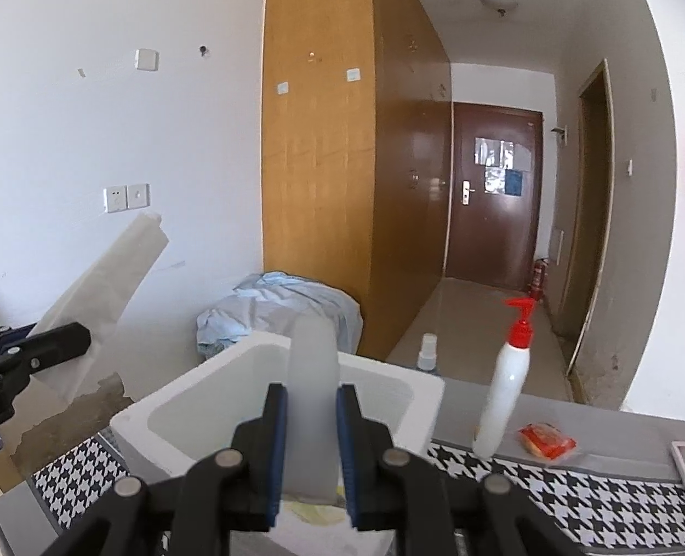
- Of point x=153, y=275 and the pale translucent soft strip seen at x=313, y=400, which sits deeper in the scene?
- Probably point x=153, y=275.
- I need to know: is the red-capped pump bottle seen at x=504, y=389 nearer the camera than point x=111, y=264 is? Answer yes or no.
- no
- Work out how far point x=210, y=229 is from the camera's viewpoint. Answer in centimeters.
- Its depth is about 132.8 cm.
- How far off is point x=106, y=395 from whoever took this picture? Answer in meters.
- Roughly 0.918 m from the viewpoint.
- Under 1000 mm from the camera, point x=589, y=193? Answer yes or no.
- no
